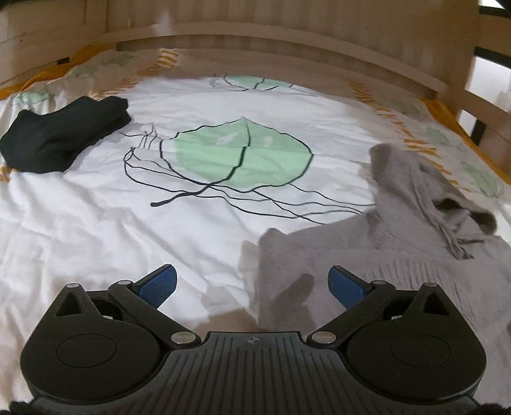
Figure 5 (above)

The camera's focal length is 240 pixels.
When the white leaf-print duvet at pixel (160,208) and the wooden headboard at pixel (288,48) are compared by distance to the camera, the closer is the white leaf-print duvet.
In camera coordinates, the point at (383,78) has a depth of 91.2 centimetres.
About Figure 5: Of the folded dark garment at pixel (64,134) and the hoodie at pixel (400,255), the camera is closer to the hoodie.
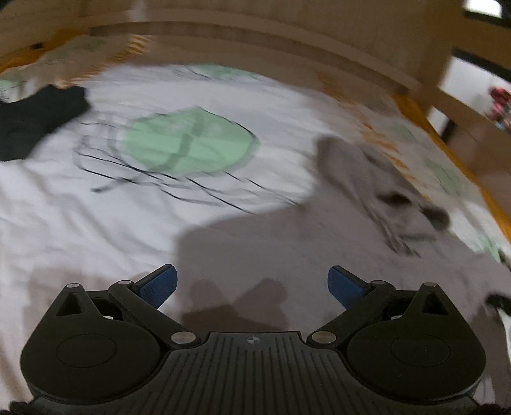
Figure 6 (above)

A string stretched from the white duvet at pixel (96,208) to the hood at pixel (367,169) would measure 35.3 centimetres.
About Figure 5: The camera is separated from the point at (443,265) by 19.5 centimetres.
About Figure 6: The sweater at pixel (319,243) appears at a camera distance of 23.0 centimetres.
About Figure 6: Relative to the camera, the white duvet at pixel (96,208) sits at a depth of 21.4 centimetres.
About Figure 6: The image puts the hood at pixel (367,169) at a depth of 31.3 centimetres.
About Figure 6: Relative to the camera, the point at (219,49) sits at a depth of 84.2 centimetres.
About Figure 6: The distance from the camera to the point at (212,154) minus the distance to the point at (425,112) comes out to -58.9 centimetres.
